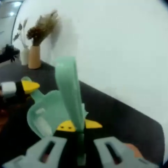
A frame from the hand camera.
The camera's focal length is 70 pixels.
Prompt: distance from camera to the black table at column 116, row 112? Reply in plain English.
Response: That's 25.6 cm.

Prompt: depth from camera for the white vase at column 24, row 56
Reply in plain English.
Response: Maybe 34.5 cm.

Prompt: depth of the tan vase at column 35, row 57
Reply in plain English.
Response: The camera is 33.4 cm from the tan vase at column 35, row 57.

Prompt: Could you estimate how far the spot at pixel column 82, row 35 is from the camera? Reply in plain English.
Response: Approximately 29.7 cm.

